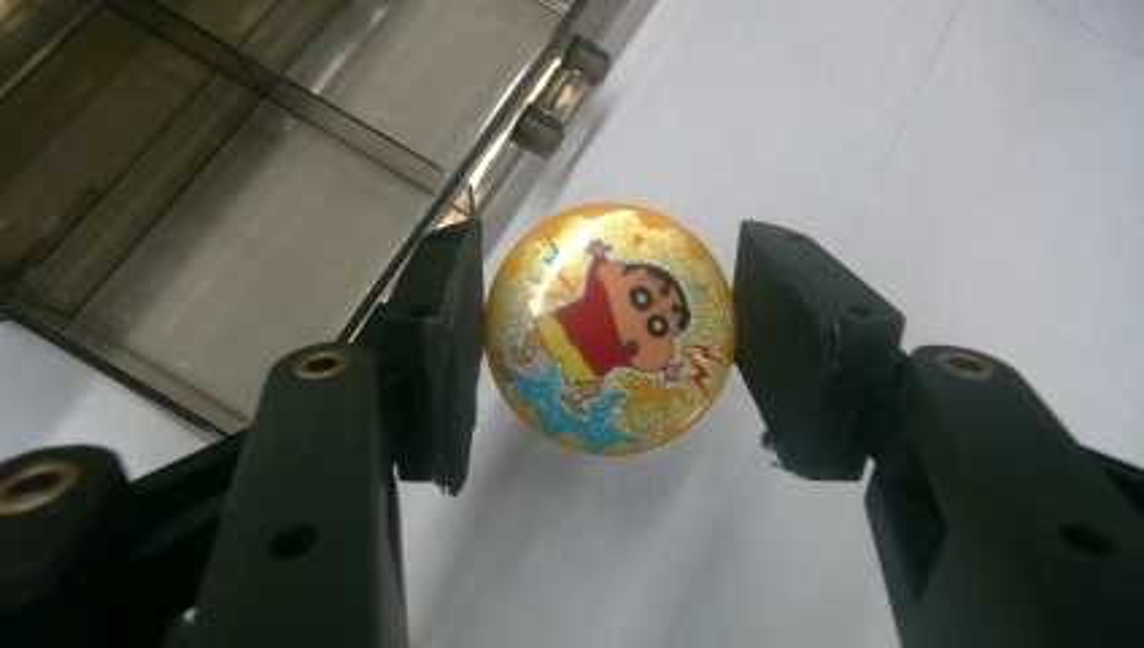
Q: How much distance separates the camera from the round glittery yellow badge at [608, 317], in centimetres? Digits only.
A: 9.3
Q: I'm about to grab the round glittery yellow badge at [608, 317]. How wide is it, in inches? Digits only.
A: 1.6
